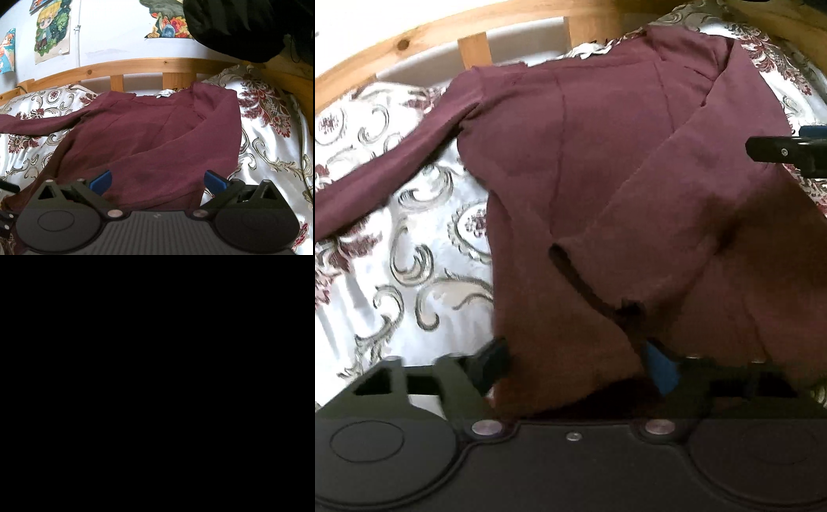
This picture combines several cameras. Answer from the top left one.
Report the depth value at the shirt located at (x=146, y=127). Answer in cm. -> Roughly 30.4 cm.
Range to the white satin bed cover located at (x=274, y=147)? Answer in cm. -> That's 19.7 cm.
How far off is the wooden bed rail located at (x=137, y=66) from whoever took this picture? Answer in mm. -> I'd say 460 mm.
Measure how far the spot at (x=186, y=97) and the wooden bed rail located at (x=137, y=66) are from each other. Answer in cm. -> It comes to 22.0 cm.
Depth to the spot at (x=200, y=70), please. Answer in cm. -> 45.5 cm from the camera.
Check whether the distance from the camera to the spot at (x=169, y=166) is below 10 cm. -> No.
